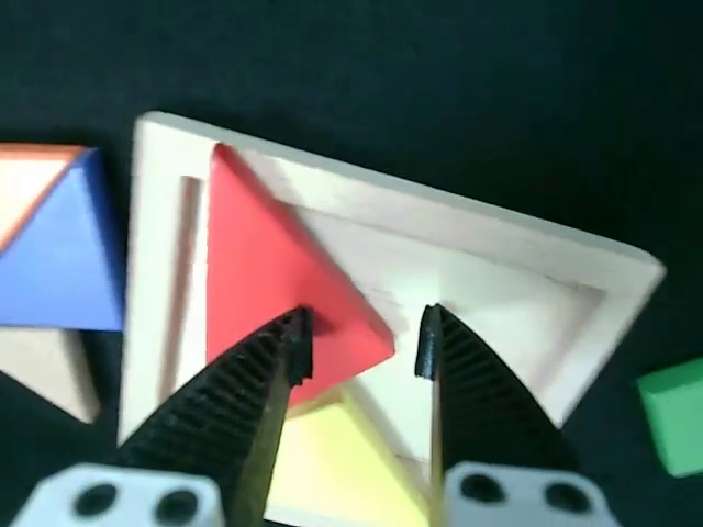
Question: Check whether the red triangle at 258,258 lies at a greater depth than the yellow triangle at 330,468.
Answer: no

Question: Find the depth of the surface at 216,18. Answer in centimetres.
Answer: 10.3 cm

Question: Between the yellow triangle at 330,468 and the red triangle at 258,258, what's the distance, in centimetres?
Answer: 7.9 cm

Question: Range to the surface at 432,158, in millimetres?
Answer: 115 mm

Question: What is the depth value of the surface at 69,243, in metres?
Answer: 0.120 m

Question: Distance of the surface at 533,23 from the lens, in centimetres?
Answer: 10.1 cm

